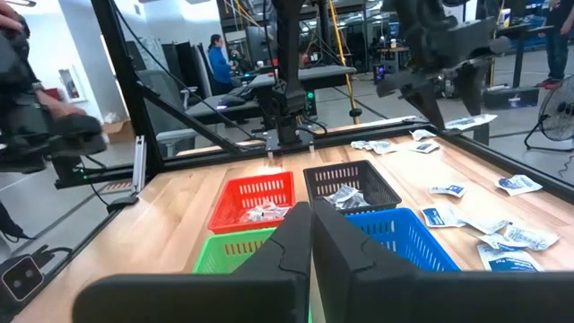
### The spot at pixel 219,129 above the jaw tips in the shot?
Yes

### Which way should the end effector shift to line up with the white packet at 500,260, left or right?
Right

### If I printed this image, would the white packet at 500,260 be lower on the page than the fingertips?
Yes

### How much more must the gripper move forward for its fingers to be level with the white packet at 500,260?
155 millimetres

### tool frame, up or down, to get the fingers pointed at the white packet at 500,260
Down

